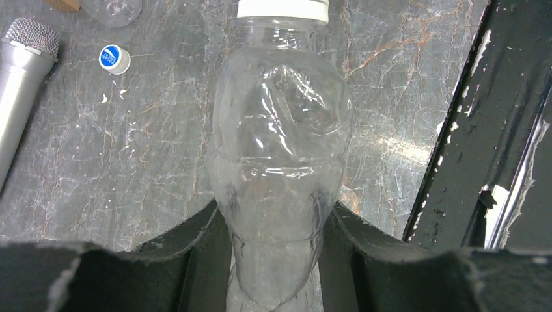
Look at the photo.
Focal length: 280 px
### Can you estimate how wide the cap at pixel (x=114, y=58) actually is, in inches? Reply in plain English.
Approximately 1.3 in.

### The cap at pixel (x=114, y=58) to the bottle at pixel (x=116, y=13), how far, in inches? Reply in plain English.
Close to 2.7 in.

